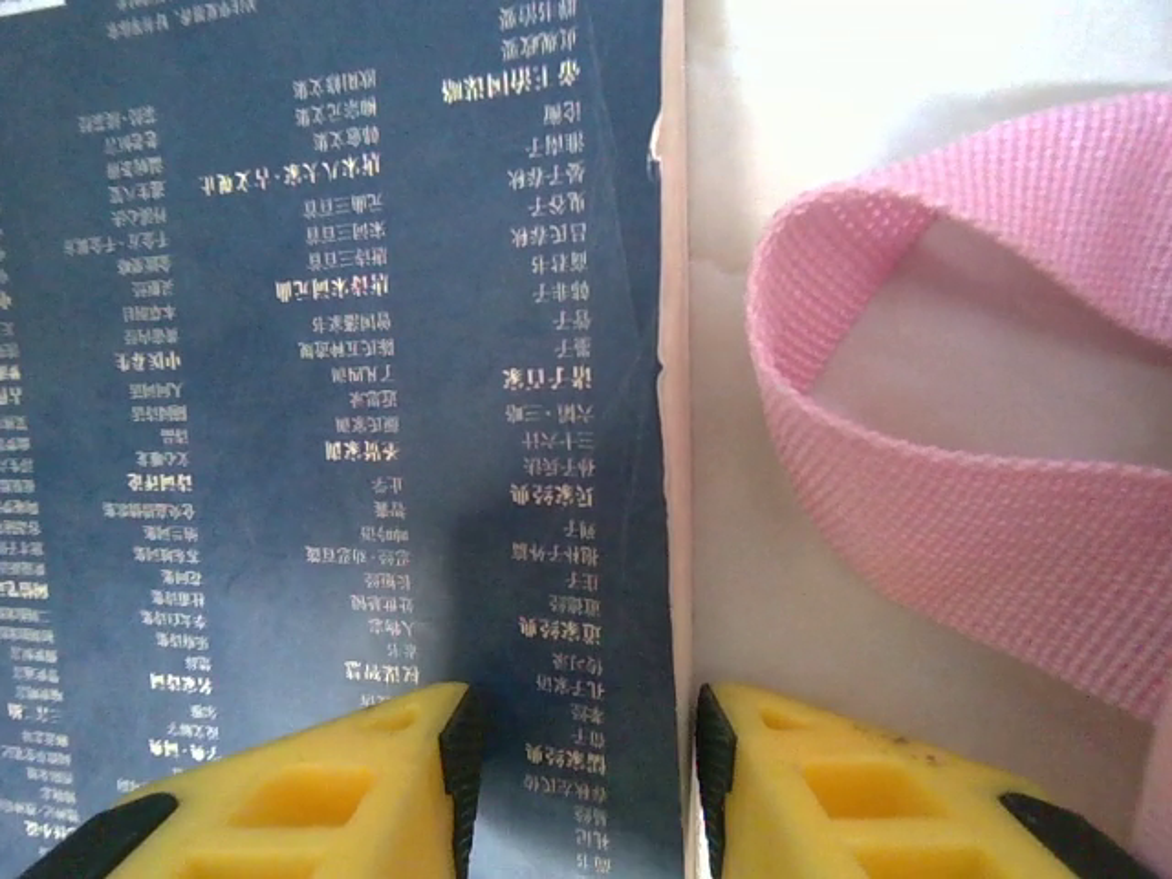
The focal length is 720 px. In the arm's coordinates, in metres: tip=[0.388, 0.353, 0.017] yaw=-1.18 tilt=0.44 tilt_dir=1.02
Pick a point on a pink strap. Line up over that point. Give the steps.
Pink strap: at (1035, 557)
Going straight down, the gripper lands at: (591, 719)
Offset right in the picture: about 0.048 m
Offset up in the picture: about 0.026 m
Picture right, in the arm's axes = (cos(yaw), sin(yaw)) = (cos(-1.18), sin(-1.18)) = (0.381, -0.925)
Picture up, in the arm's axes = (-sin(yaw), cos(yaw)) = (0.925, 0.381)
Move = offset right * picture right + offset up * picture up = 0.048 * (0.381, -0.925) + 0.026 * (0.925, 0.381) = (0.042, -0.034) m
Target = tip + move = (0.388, 0.353) + (0.042, -0.034) = (0.430, 0.319) m
Distance to move = sqrt(0.042^2 + (-0.034)^2) = 0.054 m
Lined up before moving (within 0.02 m)? 0.054 >= 0.02, so no
